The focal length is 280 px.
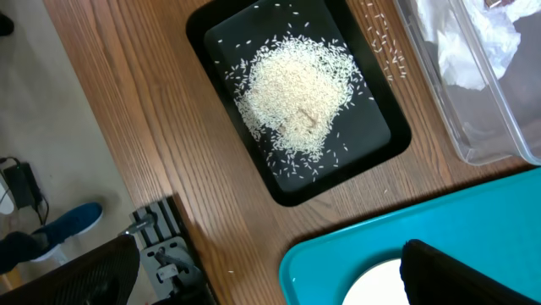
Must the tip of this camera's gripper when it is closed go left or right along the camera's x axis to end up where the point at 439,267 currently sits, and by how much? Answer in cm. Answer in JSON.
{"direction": "right", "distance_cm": 4.8}

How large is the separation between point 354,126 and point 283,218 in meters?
0.16

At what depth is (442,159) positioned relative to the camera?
36.2 centimetres

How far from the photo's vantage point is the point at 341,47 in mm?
358

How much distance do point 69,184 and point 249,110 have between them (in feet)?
4.43

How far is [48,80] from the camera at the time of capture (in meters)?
1.28

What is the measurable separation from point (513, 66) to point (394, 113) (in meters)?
0.16

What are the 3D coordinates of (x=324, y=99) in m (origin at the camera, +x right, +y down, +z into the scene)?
(0.070, -0.071, 0.364)

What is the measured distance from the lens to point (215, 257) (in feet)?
1.29

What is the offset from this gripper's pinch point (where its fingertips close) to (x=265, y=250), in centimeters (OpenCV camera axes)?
(-0.8, 10.3, 29.3)

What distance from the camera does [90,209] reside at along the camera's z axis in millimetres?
1270

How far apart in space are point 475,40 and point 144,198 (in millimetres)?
435

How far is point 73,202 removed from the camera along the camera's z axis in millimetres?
1321

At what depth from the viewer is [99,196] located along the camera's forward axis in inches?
51.34

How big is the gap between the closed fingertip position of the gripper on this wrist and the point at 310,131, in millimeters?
286

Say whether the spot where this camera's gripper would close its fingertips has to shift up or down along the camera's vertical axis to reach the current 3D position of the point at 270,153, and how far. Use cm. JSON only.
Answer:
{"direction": "up", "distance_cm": 3.3}

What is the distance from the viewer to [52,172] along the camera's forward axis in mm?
1320

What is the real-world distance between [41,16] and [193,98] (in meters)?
1.42

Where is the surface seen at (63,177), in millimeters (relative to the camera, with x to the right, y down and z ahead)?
(-1005, 117, 1316)

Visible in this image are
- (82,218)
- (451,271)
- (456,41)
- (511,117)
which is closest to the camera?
(451,271)

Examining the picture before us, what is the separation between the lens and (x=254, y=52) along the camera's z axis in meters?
0.37

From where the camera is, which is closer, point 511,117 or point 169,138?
point 511,117

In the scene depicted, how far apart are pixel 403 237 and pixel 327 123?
187mm

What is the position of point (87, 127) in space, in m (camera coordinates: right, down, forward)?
(-0.866, -0.121, 1.283)

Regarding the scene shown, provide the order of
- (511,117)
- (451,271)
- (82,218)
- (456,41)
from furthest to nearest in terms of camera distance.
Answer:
1. (82,218)
2. (456,41)
3. (511,117)
4. (451,271)

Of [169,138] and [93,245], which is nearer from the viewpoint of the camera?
[169,138]
